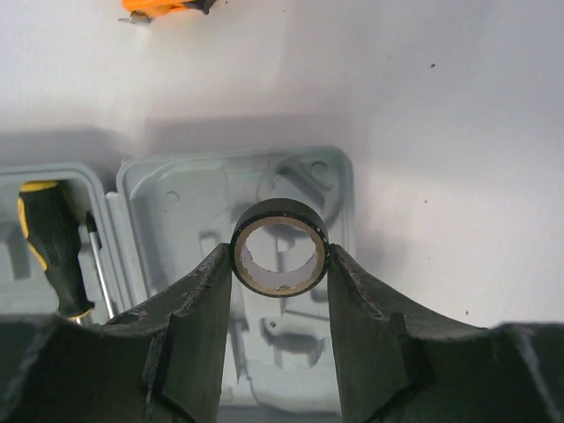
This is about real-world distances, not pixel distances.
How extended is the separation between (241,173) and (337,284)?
0.368 feet

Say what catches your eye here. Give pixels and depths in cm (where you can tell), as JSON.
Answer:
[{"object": "small dark ring", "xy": [280, 210]}, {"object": "open grey case", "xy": [189, 207], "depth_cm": 19.9}]

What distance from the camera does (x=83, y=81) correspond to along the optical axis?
184 mm

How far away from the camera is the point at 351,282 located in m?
0.10

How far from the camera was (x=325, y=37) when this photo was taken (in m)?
0.17

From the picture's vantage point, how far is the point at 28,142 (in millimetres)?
197

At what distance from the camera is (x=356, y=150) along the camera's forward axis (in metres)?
0.19

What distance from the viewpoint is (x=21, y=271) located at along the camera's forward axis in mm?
214

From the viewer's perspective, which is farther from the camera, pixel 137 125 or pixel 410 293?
pixel 410 293

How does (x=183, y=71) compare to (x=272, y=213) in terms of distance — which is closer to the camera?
(x=272, y=213)

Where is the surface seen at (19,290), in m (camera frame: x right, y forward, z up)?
(-0.167, 0.215, -0.050)

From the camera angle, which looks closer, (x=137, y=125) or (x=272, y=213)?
(x=272, y=213)

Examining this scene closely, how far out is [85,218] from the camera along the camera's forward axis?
19.5 centimetres

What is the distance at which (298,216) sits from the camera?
0.13 metres

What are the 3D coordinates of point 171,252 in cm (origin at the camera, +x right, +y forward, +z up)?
(-6.8, 20.6, -2.5)

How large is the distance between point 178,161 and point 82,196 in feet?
0.20

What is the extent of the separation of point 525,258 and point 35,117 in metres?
0.29

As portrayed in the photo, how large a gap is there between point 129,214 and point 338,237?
0.12 metres
